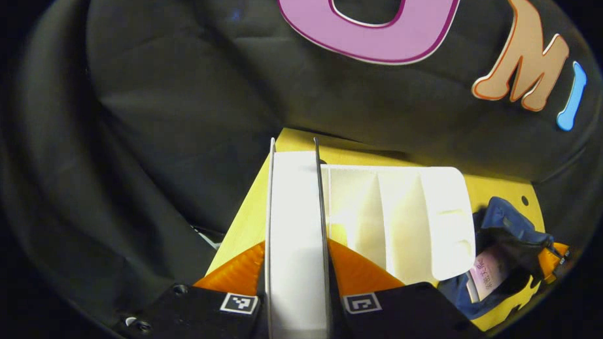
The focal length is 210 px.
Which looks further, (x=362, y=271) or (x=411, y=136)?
(x=411, y=136)

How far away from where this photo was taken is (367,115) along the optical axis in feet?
1.350

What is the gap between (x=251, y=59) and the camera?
1.112 feet

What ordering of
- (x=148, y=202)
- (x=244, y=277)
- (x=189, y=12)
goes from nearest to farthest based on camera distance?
1. (x=244, y=277)
2. (x=189, y=12)
3. (x=148, y=202)

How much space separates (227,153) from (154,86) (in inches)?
10.88

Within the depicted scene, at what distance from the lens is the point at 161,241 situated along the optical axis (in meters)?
0.496

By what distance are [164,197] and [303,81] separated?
0.503 metres

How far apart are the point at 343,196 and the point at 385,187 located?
77mm

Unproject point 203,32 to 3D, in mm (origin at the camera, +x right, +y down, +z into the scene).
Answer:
(-186, -284, 276)

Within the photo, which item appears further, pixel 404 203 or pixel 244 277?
pixel 404 203

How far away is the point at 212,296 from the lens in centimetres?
6.8

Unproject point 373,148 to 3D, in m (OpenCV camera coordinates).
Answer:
(0.190, -0.060, 0.529)

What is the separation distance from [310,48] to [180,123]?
321 millimetres

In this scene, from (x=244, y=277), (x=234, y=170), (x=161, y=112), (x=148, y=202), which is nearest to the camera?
(x=244, y=277)

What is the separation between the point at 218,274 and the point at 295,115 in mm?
440

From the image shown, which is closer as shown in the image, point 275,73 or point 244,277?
point 244,277

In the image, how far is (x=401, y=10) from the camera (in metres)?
0.168

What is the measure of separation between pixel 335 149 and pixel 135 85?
0.519 metres

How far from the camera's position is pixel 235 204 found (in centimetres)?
70.6

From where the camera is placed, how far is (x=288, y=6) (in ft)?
0.760

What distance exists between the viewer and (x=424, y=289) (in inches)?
2.69

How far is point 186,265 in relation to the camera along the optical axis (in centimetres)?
57.9

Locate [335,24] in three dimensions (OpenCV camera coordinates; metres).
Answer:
(0.052, -0.244, 0.239)
